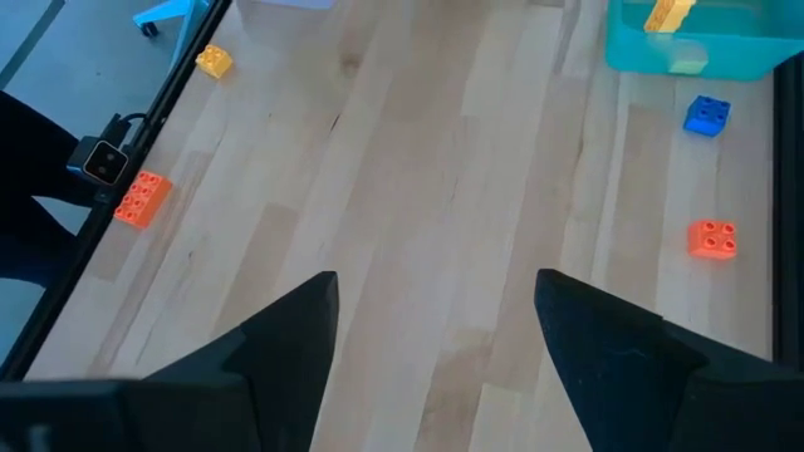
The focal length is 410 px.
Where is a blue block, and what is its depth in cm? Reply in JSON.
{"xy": [707, 113], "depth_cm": 43.4}
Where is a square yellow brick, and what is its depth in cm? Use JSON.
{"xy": [214, 60], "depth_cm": 54.3}
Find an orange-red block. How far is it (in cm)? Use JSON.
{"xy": [710, 234], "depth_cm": 39.2}
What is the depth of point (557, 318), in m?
0.095
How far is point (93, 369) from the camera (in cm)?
43.3
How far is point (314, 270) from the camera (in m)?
0.446
